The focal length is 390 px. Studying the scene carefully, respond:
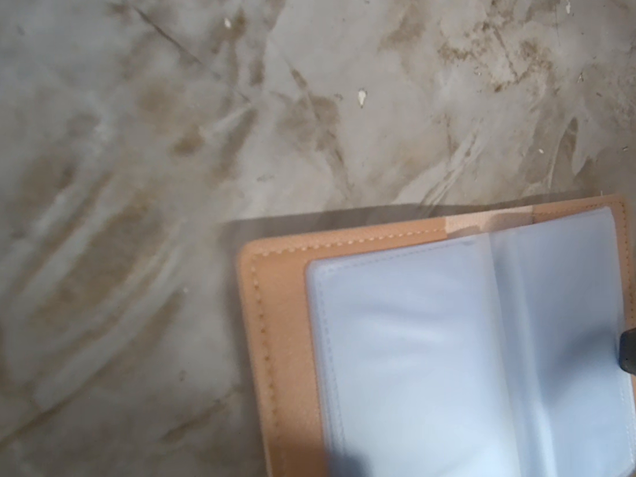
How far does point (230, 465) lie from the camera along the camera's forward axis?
0.278 ft

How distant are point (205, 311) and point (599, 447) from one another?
0.467ft

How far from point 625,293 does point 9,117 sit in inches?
7.49

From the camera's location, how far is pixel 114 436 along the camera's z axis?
0.078 m

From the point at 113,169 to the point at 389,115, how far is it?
7.0 cm

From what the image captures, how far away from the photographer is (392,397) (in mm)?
96

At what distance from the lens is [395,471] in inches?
3.68

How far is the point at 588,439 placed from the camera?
0.121m

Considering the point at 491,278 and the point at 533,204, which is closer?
the point at 491,278

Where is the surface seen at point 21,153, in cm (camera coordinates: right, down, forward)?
(-5.3, -1.4, 8.0)

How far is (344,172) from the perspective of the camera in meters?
0.106

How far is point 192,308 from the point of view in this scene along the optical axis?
0.284 feet

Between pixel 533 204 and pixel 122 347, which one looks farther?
pixel 533 204

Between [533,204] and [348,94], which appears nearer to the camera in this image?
[348,94]

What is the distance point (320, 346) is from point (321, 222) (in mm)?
29

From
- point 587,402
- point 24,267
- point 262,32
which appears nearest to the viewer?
point 24,267

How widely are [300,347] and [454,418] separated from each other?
0.164 ft

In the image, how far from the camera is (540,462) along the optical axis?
11.1 cm

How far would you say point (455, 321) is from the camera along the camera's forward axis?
10.6cm

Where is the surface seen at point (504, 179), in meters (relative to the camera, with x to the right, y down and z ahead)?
(0.065, -0.018, 0.130)

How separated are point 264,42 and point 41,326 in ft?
0.243

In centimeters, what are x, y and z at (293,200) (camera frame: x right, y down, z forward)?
(-0.6, -0.8, 9.9)

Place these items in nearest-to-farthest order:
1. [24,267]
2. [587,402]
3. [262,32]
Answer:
1. [24,267]
2. [262,32]
3. [587,402]
